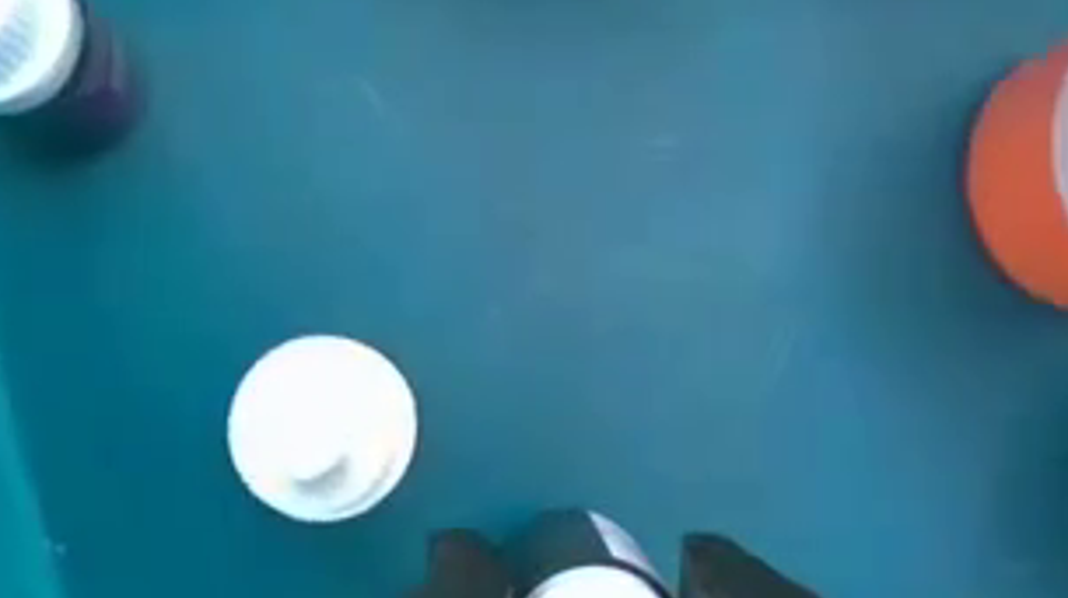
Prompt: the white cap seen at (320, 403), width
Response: 1.8 centimetres

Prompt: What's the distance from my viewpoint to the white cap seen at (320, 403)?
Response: 10.0 centimetres

